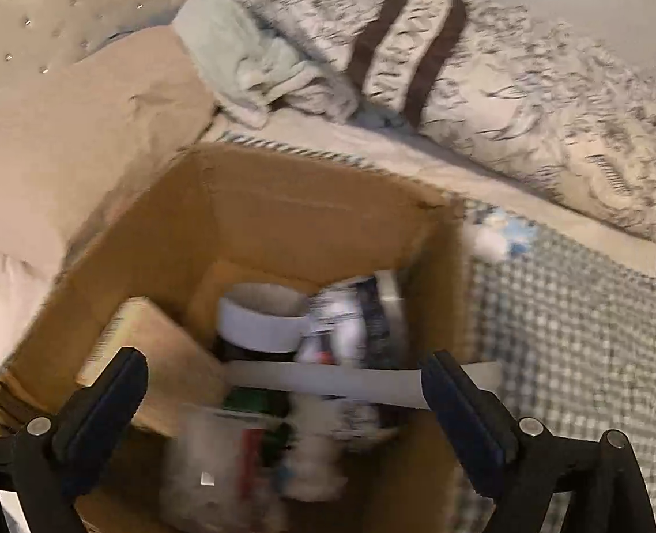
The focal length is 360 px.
Which object, the spot at (545, 128) or the spot at (310, 420), has more distance to the camera?
Answer: The spot at (545, 128).
Give me the depth of the spot at (30, 337).
Answer: 14.1 centimetres.
how about the spot at (240, 137), is it farther than 40 centimetres from the camera
Write 1 for yes and 0 for no.
Answer: 1
Of the spot at (320, 399) and the spot at (312, 56), which one is farther from the camera?
Answer: The spot at (312, 56).
distance camera the spot at (179, 473)
Answer: 18.9 centimetres.
Now find how far the spot at (312, 56) is from the spot at (30, 337).
Answer: 54.6 centimetres.
